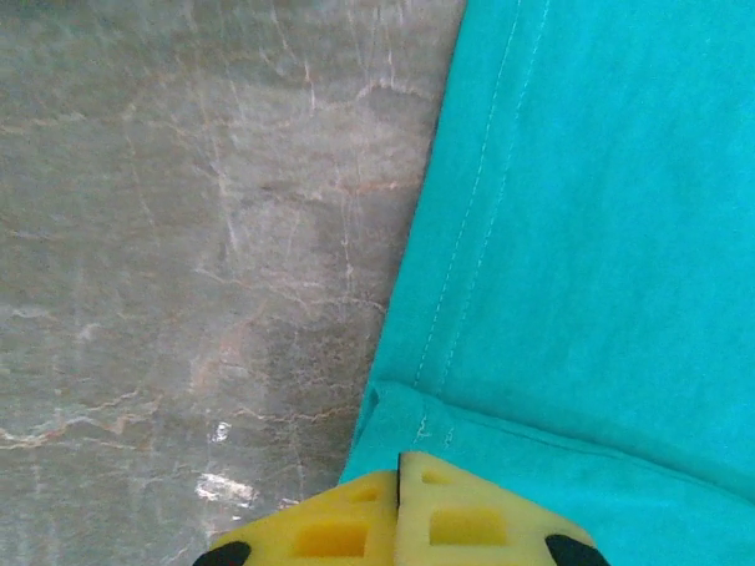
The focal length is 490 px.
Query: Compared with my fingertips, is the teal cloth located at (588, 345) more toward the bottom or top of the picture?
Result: top
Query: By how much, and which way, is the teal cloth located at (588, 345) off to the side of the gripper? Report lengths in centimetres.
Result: right by 4.6
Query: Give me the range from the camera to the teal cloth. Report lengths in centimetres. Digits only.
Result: 12.0
